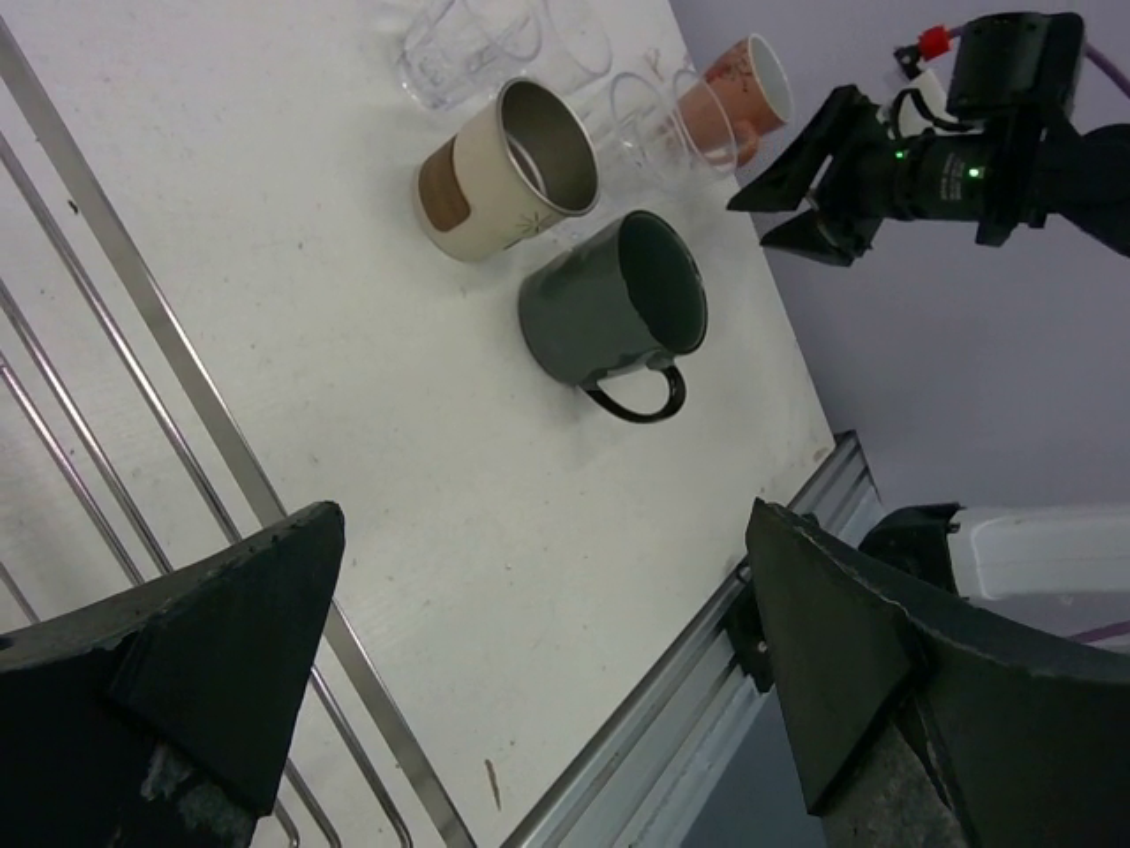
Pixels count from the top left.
Query: Is the beige cup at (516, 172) too wide for gripper fingers that max out at 2.8 cm?
A) No B) Yes
Result: B)
Query: The mug handle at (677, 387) is the goal: which vertical direction on screen gets the beige cup there?
A) up B) down
Result: B)
